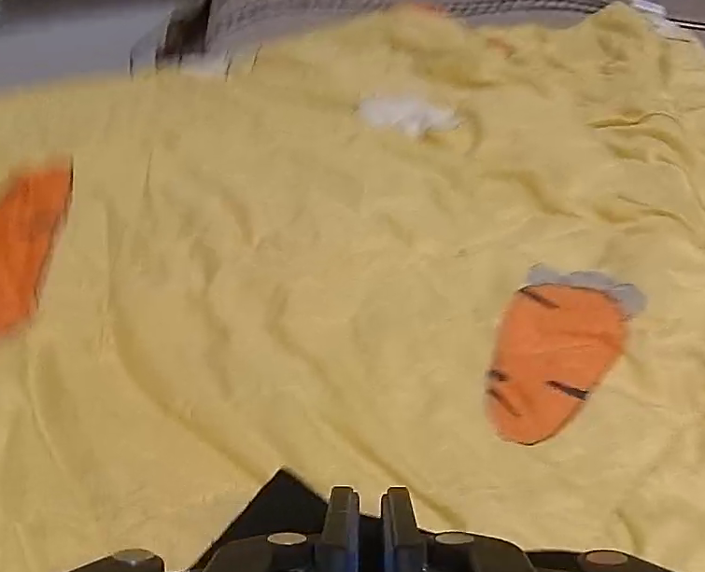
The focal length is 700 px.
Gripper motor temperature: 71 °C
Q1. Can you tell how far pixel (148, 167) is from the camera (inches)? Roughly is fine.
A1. 15in

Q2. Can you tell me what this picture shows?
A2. A black gripper is held over a rumpled yellow cloth decorated with orange carrot-like shapes, with a small white item lying toward the back.

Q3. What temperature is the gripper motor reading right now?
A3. 71 °C

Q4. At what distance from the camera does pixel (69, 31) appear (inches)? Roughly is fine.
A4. 44in

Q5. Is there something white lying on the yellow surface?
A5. Yes, there is a small white item toward the back.

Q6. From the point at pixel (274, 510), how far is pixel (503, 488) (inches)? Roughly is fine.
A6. 3in

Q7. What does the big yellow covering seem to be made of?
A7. It seems to be made of soft, wrinkled fabric.

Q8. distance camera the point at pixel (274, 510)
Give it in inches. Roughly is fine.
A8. 8in

